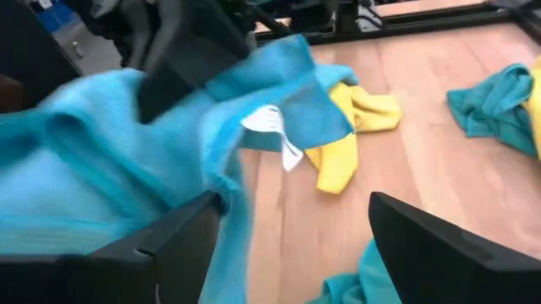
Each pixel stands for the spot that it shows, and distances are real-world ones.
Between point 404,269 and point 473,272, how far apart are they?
0.027 m

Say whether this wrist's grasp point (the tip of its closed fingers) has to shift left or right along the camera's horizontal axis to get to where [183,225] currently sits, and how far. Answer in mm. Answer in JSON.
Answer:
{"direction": "left", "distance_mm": 34}

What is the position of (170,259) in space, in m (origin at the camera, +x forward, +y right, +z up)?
(0.064, -0.024, -0.025)

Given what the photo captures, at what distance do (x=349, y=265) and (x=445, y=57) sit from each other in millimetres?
493

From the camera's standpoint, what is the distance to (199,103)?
0.167m

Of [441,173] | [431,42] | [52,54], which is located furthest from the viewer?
[52,54]

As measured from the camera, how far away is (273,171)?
451 mm

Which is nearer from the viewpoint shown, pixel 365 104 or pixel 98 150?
pixel 98 150

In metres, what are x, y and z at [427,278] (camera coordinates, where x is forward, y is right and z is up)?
(0.073, 0.042, -0.034)

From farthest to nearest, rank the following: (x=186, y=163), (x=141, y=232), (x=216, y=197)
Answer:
1. (x=186, y=163)
2. (x=216, y=197)
3. (x=141, y=232)

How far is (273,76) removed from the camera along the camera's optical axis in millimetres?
168

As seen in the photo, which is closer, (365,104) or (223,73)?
(223,73)

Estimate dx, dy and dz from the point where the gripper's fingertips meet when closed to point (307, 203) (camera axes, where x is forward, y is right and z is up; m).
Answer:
(0.293, 0.040, -0.054)

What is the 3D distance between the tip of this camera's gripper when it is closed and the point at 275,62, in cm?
9.4

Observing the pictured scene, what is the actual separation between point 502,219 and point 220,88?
380mm

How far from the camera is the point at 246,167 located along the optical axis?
46.6cm

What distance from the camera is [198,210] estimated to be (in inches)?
3.28

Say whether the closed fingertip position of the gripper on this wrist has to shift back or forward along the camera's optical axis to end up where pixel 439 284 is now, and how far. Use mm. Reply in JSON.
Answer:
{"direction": "back", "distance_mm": 40}

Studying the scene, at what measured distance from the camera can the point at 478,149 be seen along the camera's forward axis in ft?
1.345

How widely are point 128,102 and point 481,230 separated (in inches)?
15.84

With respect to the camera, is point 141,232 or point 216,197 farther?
point 216,197

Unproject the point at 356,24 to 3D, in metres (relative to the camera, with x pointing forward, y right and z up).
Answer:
(0.664, 0.203, 0.315)

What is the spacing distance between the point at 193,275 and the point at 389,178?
380 millimetres

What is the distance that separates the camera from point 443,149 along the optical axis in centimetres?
42.0

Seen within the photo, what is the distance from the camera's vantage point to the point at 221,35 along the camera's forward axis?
0.160 metres

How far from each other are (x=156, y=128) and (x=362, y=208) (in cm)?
31.0

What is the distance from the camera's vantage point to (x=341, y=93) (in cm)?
48.0
